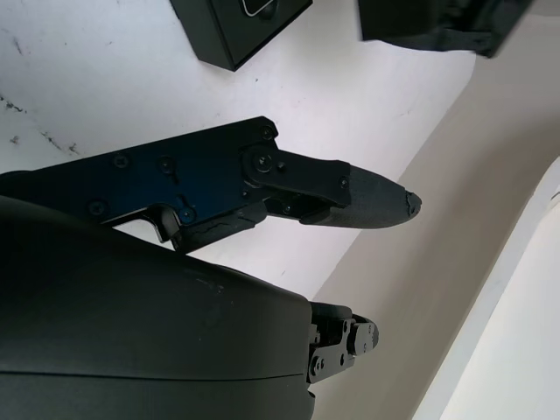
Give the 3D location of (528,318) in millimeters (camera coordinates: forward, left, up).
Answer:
(773, -546, -246)

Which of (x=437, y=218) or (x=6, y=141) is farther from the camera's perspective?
(x=437, y=218)

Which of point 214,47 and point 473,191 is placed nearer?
point 214,47

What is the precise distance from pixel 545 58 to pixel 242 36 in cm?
131.3

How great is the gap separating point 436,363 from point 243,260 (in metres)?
0.640

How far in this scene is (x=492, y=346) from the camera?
748 mm

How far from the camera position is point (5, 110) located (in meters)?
0.169

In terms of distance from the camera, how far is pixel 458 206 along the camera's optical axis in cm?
102.0

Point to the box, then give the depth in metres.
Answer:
(241, 26), 0.206 metres

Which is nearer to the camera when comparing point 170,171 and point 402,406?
point 170,171

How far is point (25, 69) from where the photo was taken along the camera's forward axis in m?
0.167

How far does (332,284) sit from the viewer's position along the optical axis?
35.03 inches

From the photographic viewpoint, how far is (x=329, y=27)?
33.6 cm

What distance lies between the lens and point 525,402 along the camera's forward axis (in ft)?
2.374

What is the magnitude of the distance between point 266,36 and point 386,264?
80.4 centimetres

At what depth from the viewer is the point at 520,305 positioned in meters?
0.781

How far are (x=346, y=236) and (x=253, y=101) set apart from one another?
1.443 ft

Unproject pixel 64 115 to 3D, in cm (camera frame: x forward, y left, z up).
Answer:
(19.0, 12.4, 5.3)
